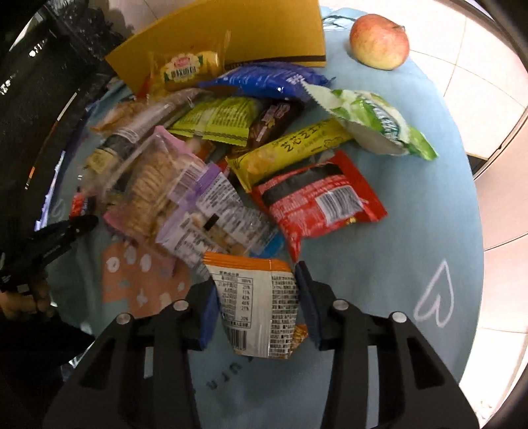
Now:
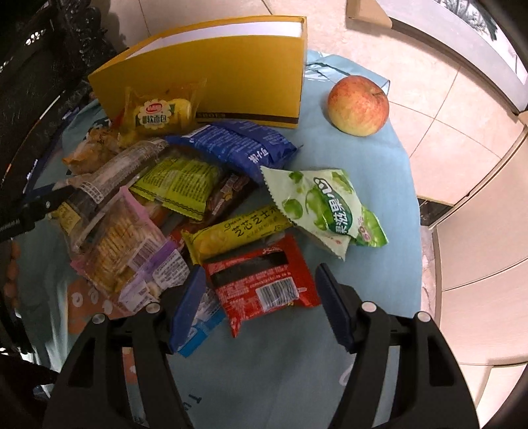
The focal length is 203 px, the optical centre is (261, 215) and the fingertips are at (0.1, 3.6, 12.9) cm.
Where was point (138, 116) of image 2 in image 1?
[166, 72]
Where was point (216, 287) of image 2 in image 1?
[270, 205]
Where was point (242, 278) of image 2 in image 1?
[297, 190]
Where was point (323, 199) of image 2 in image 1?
[368, 109]
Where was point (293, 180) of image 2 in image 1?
[335, 95]
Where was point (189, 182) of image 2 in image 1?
[229, 113]
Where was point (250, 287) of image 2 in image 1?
[308, 197]
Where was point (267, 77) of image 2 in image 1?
[288, 20]
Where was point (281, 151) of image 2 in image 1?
[316, 81]
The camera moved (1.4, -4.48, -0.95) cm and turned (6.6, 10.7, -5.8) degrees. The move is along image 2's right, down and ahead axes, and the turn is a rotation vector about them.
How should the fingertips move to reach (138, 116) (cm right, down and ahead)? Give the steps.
Match in image 1: (166, 72)
Lens distortion: too large to triangulate
Depth by eye ~ 17.8 cm
Right of the camera ~ -14.0 cm
Down from the camera ~ -11.2 cm
Offset = (right, down, depth) - fingertips = (-14.0, -11.2, 17.8) - (0.1, 3.6, 12.9) = (-14.1, -14.8, 4.9) cm
Is that point where the fingertips would close? no
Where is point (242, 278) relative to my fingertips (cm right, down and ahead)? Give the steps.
Match in image 1: (297, 190)
Lens distortion: small
Corrected for the turn = (297, 190) rotated by (-6.6, -10.7, 5.8) degrees = (260, 216)
Disparity in y = 216 - 278 = -62 px
Pixels from centre = 216 - 215 = 1 px
Depth = (focal length * move down - pixels from centre * move ahead) / disparity = (203 * (-4.48) - 1 * (-0.95)) / (-62) = (-909.44 - (-0.95)) / (-62) = -908.49 / (-62) = 14.7 cm
Right of the camera ~ -1.5 cm
Down from the camera ~ 4.7 cm
Offset = (right, down, depth) - fingertips = (-1.5, 4.7, 14.7) - (0.1, 3.6, 12.9) = (-1.6, 1.1, 1.8) cm
Is that point where the fingertips would close? maybe
